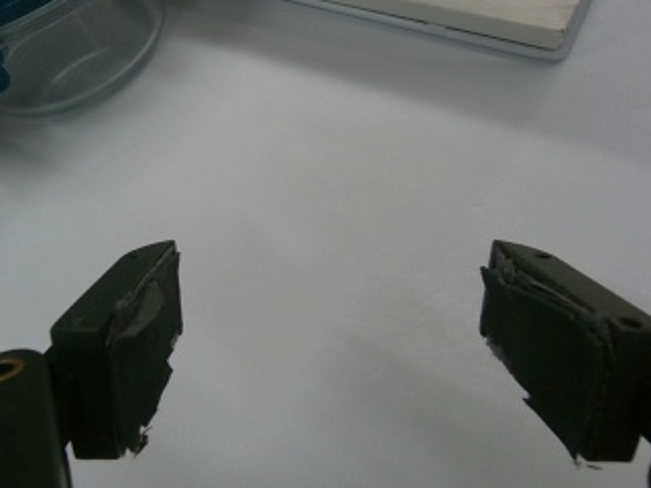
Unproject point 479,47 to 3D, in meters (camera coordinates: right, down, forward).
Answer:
(0.073, -0.094, 0.216)

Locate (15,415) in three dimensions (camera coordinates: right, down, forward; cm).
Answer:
(-3.9, 2.2, 5.3)

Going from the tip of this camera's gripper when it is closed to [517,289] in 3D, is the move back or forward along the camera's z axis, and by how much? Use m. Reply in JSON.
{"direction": "back", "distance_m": 0.025}

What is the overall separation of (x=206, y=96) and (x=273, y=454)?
0.17 m

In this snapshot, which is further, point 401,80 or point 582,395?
point 401,80

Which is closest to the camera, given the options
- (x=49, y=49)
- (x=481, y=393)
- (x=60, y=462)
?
(x=60, y=462)

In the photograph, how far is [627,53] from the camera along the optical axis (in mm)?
204

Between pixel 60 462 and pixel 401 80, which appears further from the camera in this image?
pixel 401 80

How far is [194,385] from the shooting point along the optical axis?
0.513 feet

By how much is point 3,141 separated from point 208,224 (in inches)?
5.42

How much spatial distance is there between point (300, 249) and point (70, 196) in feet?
0.39

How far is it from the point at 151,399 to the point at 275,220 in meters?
0.11

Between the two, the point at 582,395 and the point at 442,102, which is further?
the point at 442,102

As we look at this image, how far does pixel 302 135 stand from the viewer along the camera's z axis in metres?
0.20

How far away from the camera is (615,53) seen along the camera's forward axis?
205mm

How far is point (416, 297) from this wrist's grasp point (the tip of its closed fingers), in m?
0.06

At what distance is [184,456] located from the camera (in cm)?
14.5

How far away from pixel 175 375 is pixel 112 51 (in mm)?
168

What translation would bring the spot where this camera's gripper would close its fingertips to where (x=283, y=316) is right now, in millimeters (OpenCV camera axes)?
(-17, 21, 52)

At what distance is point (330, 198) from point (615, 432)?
13.3 cm

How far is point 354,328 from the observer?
160 mm

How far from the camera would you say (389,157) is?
193mm

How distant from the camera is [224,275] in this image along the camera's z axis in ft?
0.57

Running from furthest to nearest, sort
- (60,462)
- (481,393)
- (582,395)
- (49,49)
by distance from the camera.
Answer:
(49,49)
(481,393)
(582,395)
(60,462)

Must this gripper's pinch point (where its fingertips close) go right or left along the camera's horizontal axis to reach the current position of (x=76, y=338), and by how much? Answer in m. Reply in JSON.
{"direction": "left", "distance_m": 0.037}

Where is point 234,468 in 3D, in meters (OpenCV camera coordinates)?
(-0.030, 0.074, 0.142)

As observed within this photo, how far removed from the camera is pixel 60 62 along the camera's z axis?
0.20 metres
